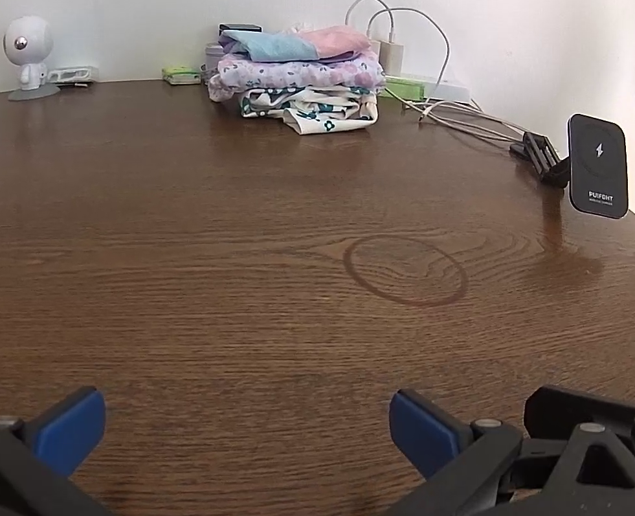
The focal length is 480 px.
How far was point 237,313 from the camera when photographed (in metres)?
0.240

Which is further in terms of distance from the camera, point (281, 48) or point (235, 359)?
point (281, 48)

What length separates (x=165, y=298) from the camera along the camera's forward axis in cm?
24.2

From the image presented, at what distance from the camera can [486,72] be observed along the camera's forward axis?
85.3 centimetres

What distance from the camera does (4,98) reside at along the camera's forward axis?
0.616 metres

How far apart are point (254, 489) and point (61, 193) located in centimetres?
28.7

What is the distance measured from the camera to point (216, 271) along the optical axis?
0.269 metres

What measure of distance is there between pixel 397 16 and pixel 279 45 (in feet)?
1.235

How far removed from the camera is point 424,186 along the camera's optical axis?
420mm

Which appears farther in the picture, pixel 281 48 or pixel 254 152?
pixel 281 48

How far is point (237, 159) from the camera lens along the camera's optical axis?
1.401 ft

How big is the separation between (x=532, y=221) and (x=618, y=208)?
8.7cm

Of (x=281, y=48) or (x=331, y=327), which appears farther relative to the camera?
(x=281, y=48)

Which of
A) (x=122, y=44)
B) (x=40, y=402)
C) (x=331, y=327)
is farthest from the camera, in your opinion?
(x=122, y=44)

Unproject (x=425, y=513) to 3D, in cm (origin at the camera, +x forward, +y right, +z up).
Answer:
(6.5, 1.8, -3.8)

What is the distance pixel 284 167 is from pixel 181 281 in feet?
0.636

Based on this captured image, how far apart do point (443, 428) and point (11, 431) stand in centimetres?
9.9

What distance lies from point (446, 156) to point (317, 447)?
1.329 feet

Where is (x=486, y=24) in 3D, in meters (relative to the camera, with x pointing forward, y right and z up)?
(0.802, 0.334, 0.441)

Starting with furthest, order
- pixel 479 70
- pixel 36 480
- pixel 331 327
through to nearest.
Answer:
1. pixel 479 70
2. pixel 331 327
3. pixel 36 480

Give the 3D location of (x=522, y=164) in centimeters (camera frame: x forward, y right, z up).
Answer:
(53.7, 24.9, 11.3)

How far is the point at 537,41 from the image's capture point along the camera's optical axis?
0.834 m

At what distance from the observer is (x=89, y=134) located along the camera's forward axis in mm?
465
